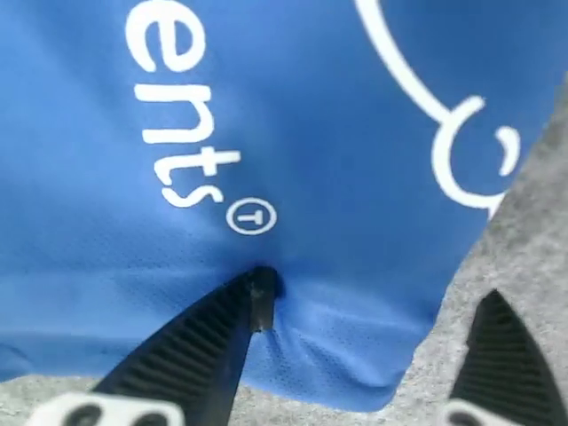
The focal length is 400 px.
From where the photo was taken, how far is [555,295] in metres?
0.134

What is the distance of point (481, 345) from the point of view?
0.096m

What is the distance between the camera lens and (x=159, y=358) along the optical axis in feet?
0.291

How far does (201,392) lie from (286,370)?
0.183ft

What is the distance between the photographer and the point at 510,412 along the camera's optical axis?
3.10 inches

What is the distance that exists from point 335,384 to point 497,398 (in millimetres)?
65

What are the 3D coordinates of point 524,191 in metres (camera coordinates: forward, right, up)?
(0.109, 0.063, 0.006)

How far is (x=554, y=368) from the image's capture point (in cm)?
15.9

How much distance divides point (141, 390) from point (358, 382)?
8.3 cm

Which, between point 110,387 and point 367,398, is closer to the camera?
point 110,387

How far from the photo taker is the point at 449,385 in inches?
6.36

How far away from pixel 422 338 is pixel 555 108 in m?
0.080

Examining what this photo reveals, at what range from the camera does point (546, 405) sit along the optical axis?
7.7cm

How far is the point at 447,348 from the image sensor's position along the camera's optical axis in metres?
0.148

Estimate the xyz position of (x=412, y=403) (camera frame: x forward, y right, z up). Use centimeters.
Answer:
(16.8, 5.0, -7.9)

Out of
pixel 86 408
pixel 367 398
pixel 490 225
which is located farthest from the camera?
pixel 367 398

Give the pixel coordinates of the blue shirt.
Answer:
(294, 133)

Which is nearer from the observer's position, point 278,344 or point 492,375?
point 492,375
